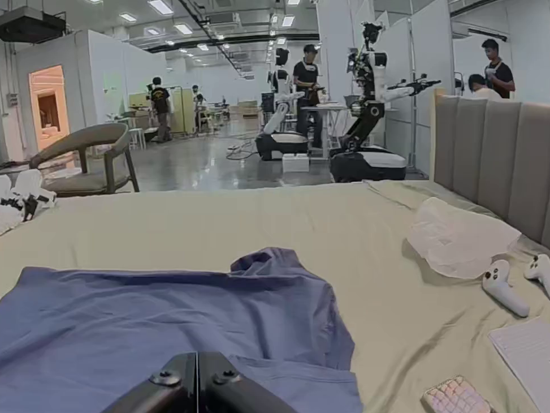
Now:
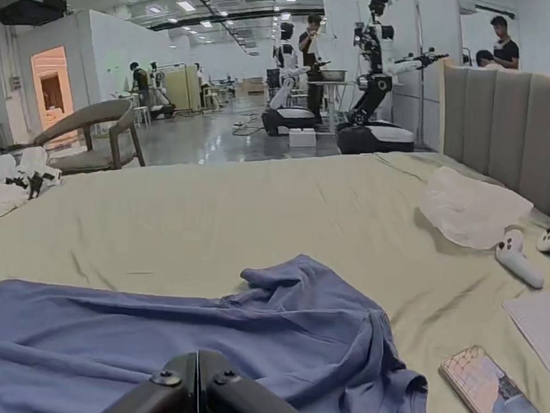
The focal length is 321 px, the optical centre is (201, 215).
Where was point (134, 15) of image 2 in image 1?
[132, 36]
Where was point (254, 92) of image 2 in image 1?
[248, 116]
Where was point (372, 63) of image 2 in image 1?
[365, 90]
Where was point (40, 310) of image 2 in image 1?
[35, 334]
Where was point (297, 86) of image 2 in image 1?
[291, 112]
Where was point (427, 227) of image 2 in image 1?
[414, 257]
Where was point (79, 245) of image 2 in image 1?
[73, 271]
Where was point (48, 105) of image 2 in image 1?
[45, 123]
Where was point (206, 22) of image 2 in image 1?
[203, 45]
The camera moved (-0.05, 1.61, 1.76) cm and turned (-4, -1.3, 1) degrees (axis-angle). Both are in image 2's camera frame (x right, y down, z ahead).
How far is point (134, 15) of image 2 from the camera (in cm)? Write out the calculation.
In image 1: (132, 36)
Lens distortion: too large to triangulate
Estimated depth ≈ 709.3 cm
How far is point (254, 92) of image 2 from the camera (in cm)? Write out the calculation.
In image 1: (248, 116)
Lens distortion: too large to triangulate
Estimated depth ≈ 734.9 cm
